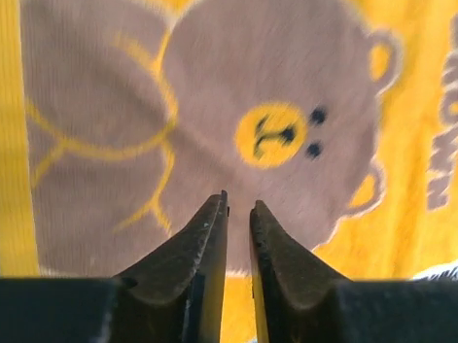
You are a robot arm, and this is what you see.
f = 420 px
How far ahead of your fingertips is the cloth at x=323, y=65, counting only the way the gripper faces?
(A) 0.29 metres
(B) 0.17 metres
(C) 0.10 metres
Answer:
(C)
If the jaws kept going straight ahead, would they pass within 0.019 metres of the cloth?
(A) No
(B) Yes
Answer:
(A)
